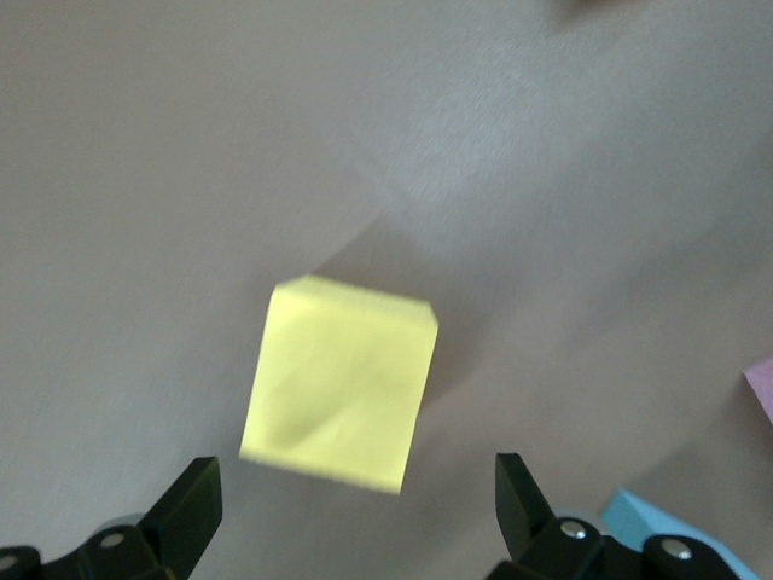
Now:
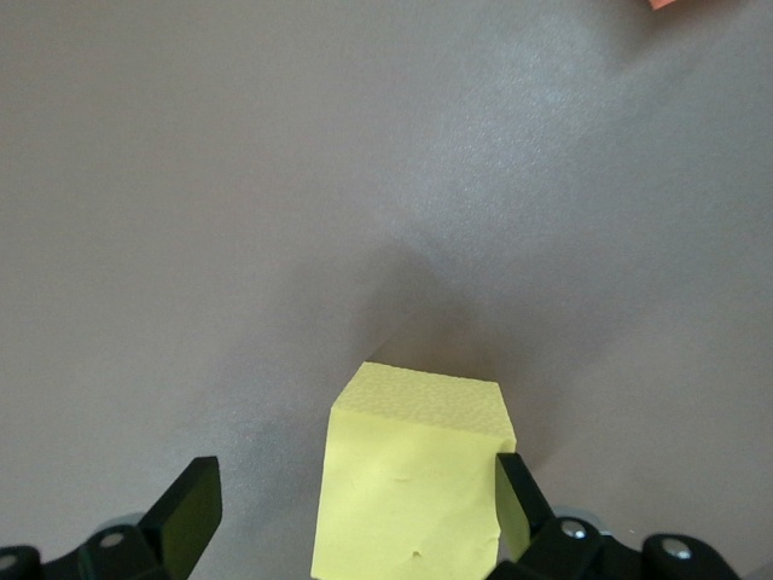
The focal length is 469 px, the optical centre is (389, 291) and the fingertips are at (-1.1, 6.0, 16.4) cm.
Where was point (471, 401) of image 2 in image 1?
[402, 305]
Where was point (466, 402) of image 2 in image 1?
[398, 305]
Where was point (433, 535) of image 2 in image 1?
[356, 414]
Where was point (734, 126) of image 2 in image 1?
[647, 92]
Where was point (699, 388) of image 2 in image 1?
[600, 320]
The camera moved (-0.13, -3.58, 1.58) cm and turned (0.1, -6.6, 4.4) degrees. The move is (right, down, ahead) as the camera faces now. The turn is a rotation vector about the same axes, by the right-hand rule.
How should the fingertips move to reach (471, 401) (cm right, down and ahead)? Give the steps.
Same point in image 1: (402, 305)
Lens distortion: small
With the camera's turn undone = (402, 305) rotated by (-0.1, 6.6, -4.4) degrees = (458, 303)
Shift in y = 303 − 401 = -98 px
Pixels from centre = 303 − 291 = 12 px
Depth = (focal length × move down − pixels from centre × move ahead) / shift = (469 × (-3.58) − 12 × 1.58) / (-98) = (-1679.02 − 18.96) / (-98) = -1697.98 / (-98) = 17.3 cm
Right of the camera = (x − centre x) × depth / focal length = (471 − 389) × 17.3 / 469 = 3.0 cm
Down from the camera = (y − centre y) × depth / focal length = (401 − 291) × 17.3 / 469 = 4.1 cm
Offset = (right, down, depth) − fingertips = (3.0, 4.1, 17.3) − (-1.1, 6.0, 16.4) = (4.1, -1.9, 0.9) cm
Between the fingers? maybe
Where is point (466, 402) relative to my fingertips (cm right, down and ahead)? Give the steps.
Same point in image 1: (398, 305)
Lens distortion: small
With the camera's turn undone = (398, 305) rotated by (-0.1, 6.6, -4.4) degrees = (453, 303)
Shift in y = 303 − 402 = -99 px
Pixels from centre = 303 − 291 = 12 px
Depth = (focal length × move down − pixels from centre × move ahead) / shift = (469 × (-3.58) − 12 × 1.58) / (-99) = (-1679.02 − 18.96) / (-99) = -1697.98 / (-99) = 17.2 cm
Right of the camera = (x − centre x) × depth / focal length = (466 − 389) × 17.2 / 469 = 2.8 cm
Down from the camera = (y − centre y) × depth / focal length = (402 − 291) × 17.2 / 469 = 4.1 cm
Offset = (right, down, depth) − fingertips = (2.8, 4.1, 17.2) − (-1.1, 6.0, 16.4) = (3.9, -1.9, 0.8) cm
Between the fingers? maybe
